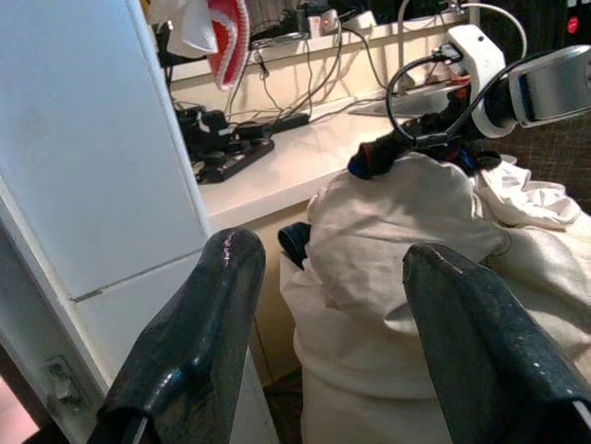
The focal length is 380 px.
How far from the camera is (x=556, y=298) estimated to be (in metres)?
0.344

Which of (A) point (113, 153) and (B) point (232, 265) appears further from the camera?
(A) point (113, 153)

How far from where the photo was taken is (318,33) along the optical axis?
3.480 feet

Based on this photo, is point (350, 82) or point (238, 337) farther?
point (350, 82)

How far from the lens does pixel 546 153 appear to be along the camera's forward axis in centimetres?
51.4

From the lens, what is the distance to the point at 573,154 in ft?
1.607

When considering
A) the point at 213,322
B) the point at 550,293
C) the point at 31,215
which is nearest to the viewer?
the point at 213,322

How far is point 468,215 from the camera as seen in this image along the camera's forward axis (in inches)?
14.04

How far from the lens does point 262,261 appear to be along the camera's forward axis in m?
0.099

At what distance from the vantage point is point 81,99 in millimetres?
269

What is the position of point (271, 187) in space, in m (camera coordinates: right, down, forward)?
(-0.048, -0.060, 0.641)

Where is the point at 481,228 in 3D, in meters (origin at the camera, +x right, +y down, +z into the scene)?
(0.172, 0.005, 0.351)

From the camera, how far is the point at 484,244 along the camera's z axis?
346 mm

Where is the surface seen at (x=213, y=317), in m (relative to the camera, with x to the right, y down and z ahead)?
(-0.015, 0.016, 0.065)

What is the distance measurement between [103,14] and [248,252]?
0.870 feet

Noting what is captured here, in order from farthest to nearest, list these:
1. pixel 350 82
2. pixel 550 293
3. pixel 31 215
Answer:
pixel 350 82 → pixel 550 293 → pixel 31 215

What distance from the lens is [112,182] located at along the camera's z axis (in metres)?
0.293

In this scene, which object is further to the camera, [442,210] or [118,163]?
[442,210]

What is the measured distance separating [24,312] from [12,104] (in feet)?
0.525

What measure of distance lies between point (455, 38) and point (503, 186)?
0.158 m

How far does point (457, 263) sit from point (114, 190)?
0.283 m

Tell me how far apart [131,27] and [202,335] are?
28.8cm

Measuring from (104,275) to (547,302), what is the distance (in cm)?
39.5
